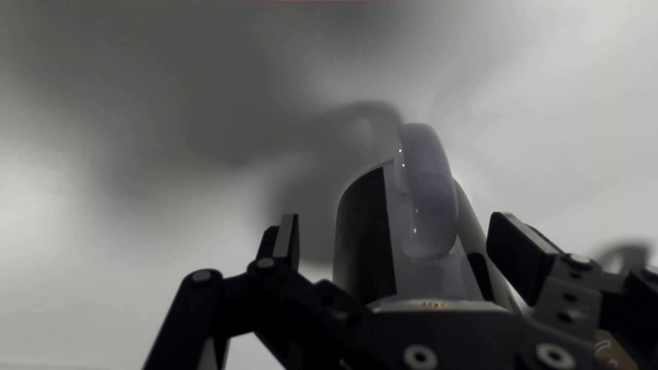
(1) Point (x=153, y=211) — depth in centimeters?
Solution: 25.2 centimetres
(2) I'd like the distance from the camera to point (x=346, y=72). (in centimeters)
Solution: 18.6 centimetres
(3) What is the distance between point (x=556, y=15) and point (x=600, y=161), measured point to point in centimeters?
Solution: 9.4 centimetres
(4) Where along the depth axis is point (x=217, y=15), counting from the camera in centimeters?
Solution: 17.3 centimetres
(5) Depth of point (x=600, y=161) from the viewer in centimeters?
Solution: 20.6 centimetres
(6) Distance between point (x=346, y=72) and point (x=217, y=15) please
(in centimeters)
Solution: 7.0 centimetres
